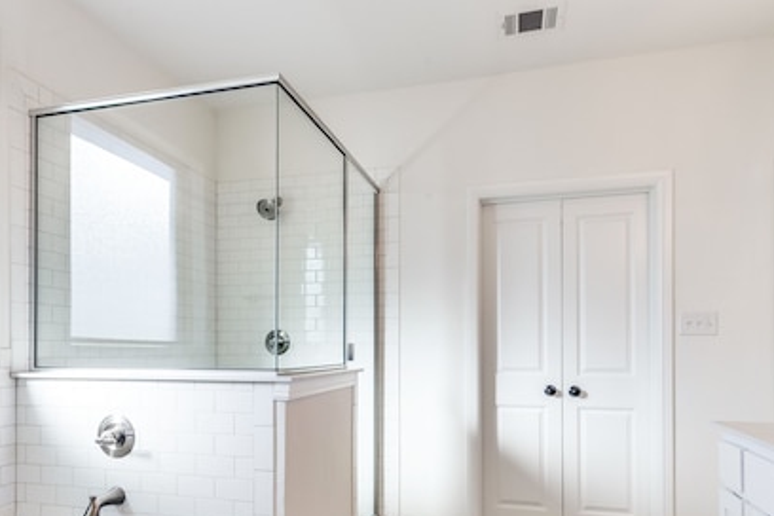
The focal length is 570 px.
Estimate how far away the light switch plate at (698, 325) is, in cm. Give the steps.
Endpoints: (679, 324), (718, 324)
Actual span ~ 19.4 cm
Apparent span = 718 - 679 = 39 px
Distance from the camera = focal length * actual span / apparent span = 570 * 19.4 / 39 = 283.5 cm
